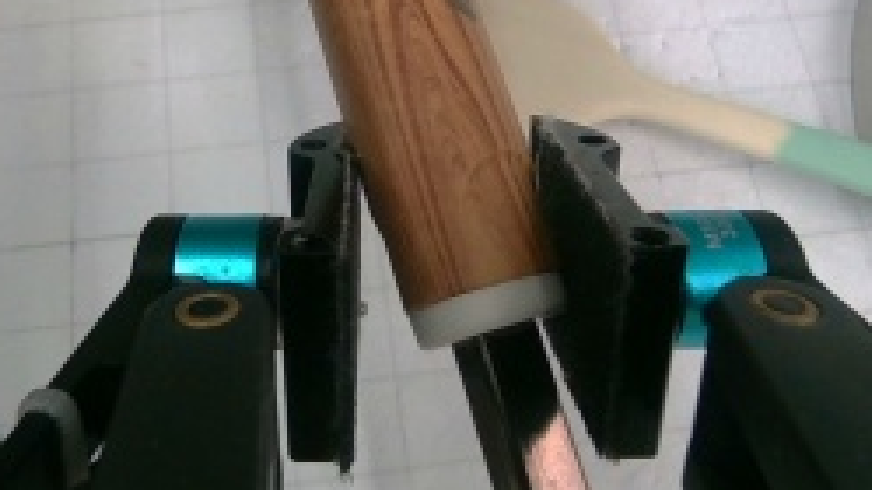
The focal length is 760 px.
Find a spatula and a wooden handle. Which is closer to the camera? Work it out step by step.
Spatula: pixel (576, 82), depth: about 18.7 cm
Wooden handle: pixel (436, 141), depth: about 8.9 cm
Depths: 8.9 < 18.7
Answer: wooden handle
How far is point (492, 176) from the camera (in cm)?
8.8
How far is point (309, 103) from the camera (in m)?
0.192
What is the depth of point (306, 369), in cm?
7.6
